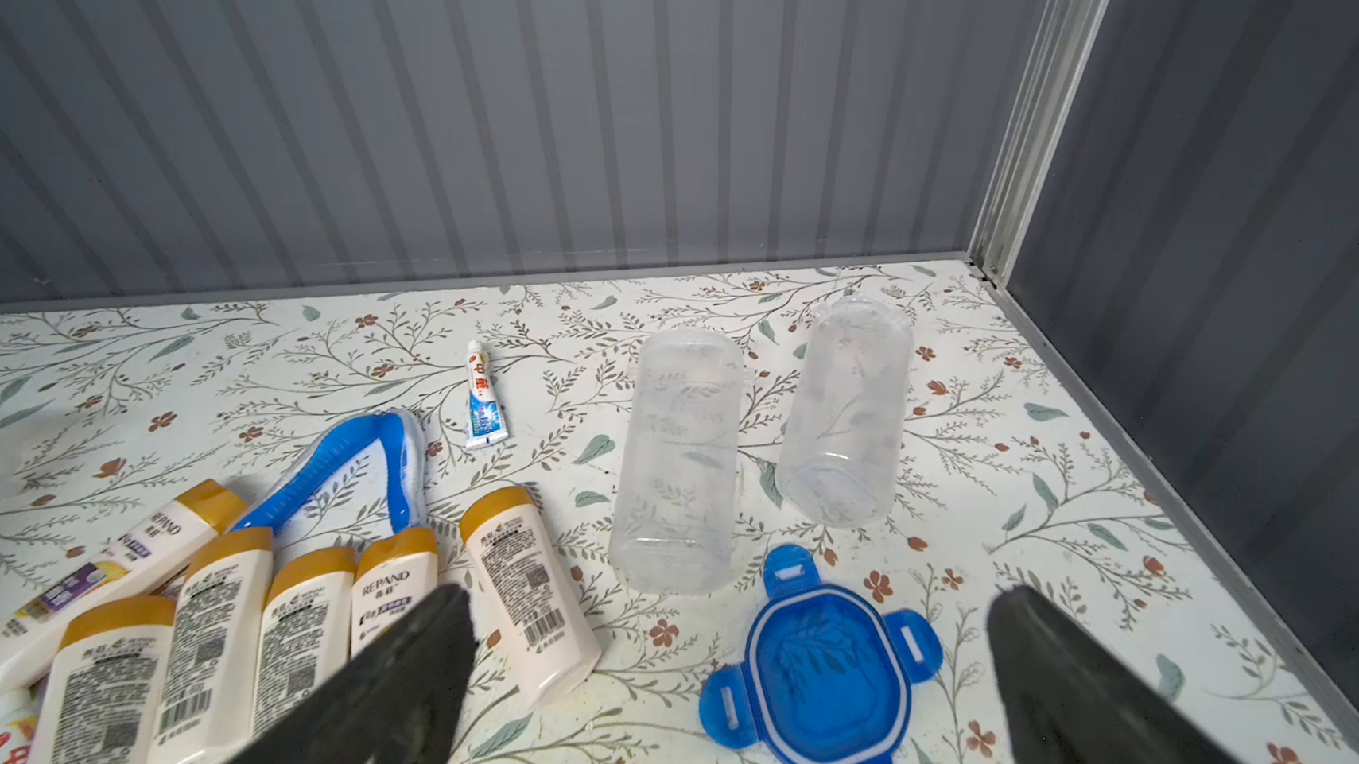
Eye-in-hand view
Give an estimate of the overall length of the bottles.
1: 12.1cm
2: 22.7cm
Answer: 1
